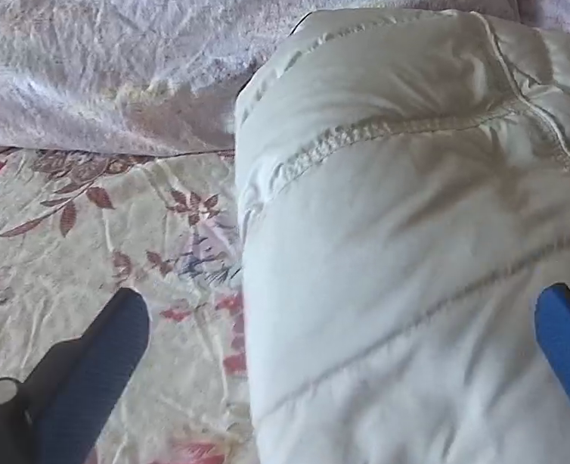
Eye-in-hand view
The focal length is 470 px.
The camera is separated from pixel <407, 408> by 127 mm.
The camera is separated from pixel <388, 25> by 223 mm.
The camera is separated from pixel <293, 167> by 193 mm.
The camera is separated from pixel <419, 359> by 132 mm.
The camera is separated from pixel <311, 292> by 164 mm.
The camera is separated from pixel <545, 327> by 102 mm.
